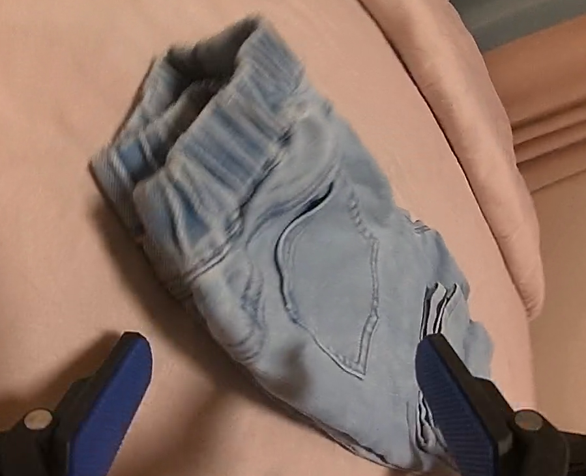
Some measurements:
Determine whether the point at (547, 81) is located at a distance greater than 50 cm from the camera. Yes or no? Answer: yes
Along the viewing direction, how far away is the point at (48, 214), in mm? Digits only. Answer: 107
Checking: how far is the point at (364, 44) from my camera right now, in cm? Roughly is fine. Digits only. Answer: 44
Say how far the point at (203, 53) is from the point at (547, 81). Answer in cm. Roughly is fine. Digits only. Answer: 154
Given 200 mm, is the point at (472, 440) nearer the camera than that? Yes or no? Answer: yes
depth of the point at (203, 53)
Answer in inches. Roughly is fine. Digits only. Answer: 6
